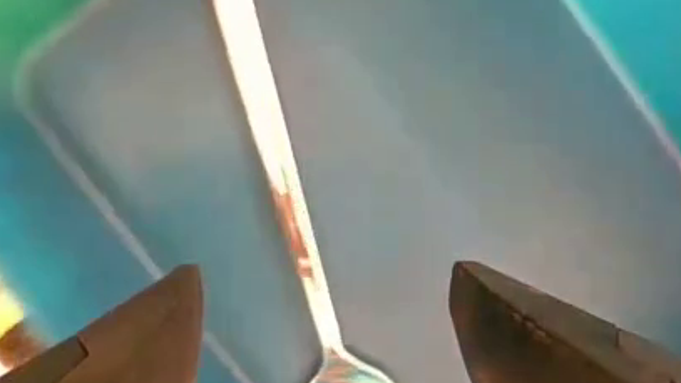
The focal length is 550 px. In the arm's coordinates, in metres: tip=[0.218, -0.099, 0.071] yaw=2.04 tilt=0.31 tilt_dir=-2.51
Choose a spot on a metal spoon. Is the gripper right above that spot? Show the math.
Metal spoon: at (290, 221)
Going straight down, the gripper lands at: (329, 241)
Offset right in the image ≈ -0.013 m
Offset up in the image ≈ 0.007 m
Image right, in the arm's axes = (cos(yaw), sin(yaw)) = (cos(2.04), sin(2.04)) = (-0.452, 0.892)
Image up, in the arm's axes = (-sin(yaw), cos(yaw)) = (-0.892, -0.452)
Move = offset right × image right + offset up × image up = -0.013 × (-0.452, 0.892) + 0.007 × (-0.892, -0.452) = (0.000, -0.015) m
Target = tip + move = (0.218, -0.099) + (0.000, -0.015) = (0.218, -0.114) m
Length of the move = √(0.000² + (-0.015)²) = 0.015 m
Lined up (within 0.02 m)? 0.015 < 0.02, so yes
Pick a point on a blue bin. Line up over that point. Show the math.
Blue bin: at (559, 121)
Going straight down, the gripper lands at: (329, 241)
Offset right in the image ≈ 0.078 m
Offset up in the image ≈ 0.041 m
Image right, in the arm's axes = (cos(yaw), sin(yaw)) = (cos(2.04), sin(2.04)) = (-0.452, 0.892)
Image up, in the arm's axes = (-sin(yaw), cos(yaw)) = (-0.892, -0.452)
Move = offset right × image right + offset up × image up = 0.078 × (-0.452, 0.892) + 0.041 × (-0.892, -0.452) = (-0.072, 0.051) m
Target = tip + move = (0.218, -0.099) + (-0.072, 0.051) = (0.146, -0.048) m
Length of the move = √((-0.072)² + 0.051²) = 0.088 m
Already lined up (within 0.02 m)? 0.088 ≥ 0.02, so no
